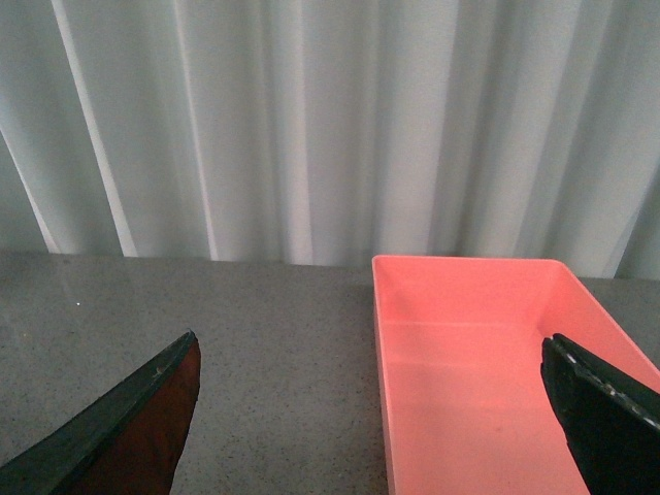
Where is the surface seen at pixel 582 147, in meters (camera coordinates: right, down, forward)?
(0.364, -0.151, 0.589)

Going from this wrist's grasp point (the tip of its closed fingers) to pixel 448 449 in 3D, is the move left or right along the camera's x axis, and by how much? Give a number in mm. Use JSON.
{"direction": "right", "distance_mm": 106}

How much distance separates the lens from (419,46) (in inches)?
20.52

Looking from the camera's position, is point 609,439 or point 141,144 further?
point 141,144

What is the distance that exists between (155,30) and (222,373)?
1.513 feet

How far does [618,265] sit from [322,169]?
0.50 metres

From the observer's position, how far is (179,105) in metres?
0.59

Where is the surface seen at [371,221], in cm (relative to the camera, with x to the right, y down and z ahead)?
(6.8, -5.2, 68.2)

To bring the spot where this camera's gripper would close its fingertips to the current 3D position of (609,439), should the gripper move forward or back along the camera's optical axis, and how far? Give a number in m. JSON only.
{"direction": "back", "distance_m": 0.023}

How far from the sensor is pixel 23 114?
613mm

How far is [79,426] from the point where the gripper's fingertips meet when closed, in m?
0.06

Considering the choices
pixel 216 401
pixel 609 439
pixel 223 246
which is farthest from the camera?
pixel 223 246

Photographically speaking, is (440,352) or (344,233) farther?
(344,233)

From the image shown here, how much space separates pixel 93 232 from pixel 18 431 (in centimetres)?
39.7

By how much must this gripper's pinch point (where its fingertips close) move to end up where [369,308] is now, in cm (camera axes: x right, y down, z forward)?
(4.9, 5.9, 49.5)

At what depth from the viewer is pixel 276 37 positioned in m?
0.54

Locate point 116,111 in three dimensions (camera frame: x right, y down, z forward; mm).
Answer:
(-316, -208, 601)

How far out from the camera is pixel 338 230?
0.69 meters

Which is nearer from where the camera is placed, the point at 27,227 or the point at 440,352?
the point at 440,352

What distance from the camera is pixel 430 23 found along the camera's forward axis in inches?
19.92

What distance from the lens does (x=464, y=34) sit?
1.711 feet

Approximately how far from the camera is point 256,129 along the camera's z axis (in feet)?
2.04

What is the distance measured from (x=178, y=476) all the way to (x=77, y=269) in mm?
461

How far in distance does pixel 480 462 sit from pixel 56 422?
0.43m

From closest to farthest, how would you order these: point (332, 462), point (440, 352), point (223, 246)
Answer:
point (332, 462)
point (440, 352)
point (223, 246)

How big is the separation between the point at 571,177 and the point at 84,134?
2.442 feet

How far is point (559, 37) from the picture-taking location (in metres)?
0.50
